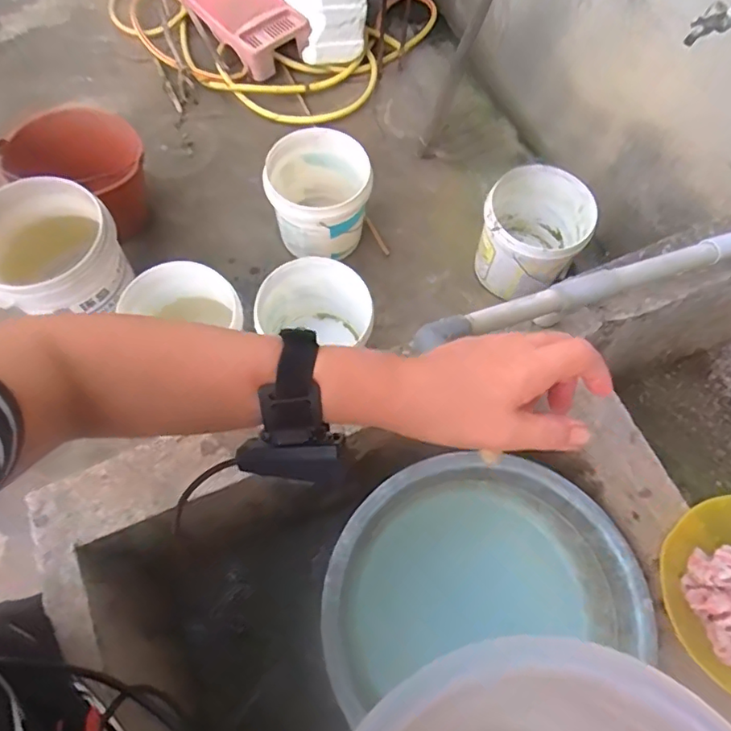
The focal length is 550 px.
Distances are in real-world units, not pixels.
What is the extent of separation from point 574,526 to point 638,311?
27.4 cm

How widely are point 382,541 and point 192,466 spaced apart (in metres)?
0.28

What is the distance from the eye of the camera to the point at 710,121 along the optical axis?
1136mm

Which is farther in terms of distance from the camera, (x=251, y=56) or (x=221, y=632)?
(x=251, y=56)

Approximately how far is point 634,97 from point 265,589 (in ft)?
4.60

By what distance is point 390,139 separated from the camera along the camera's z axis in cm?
176.5

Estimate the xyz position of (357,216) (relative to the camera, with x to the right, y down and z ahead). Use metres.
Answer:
(-0.020, -0.398, 1.468)

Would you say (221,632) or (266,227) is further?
(266,227)

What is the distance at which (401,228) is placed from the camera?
5.395ft

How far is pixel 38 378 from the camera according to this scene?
0.30 m

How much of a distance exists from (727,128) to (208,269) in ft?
3.71

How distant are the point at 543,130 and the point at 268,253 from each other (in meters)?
0.91

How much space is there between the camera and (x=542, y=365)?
33.8 centimetres

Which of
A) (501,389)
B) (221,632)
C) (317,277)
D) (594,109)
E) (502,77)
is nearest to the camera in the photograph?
(501,389)

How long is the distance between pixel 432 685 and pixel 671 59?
136.1 centimetres

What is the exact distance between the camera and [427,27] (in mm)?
2027

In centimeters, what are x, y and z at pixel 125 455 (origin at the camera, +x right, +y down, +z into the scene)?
(-26.8, 10.0, 61.5)

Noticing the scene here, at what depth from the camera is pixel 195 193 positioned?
1.73 meters

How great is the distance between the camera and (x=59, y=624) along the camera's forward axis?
1.783 feet

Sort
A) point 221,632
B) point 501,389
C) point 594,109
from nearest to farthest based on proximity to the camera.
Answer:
1. point 501,389
2. point 221,632
3. point 594,109

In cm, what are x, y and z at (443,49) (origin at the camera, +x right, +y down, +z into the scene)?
(28.3, -115.0, 200.6)

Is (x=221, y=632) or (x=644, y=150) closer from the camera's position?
(x=221, y=632)

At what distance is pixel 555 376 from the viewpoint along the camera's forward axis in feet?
1.12
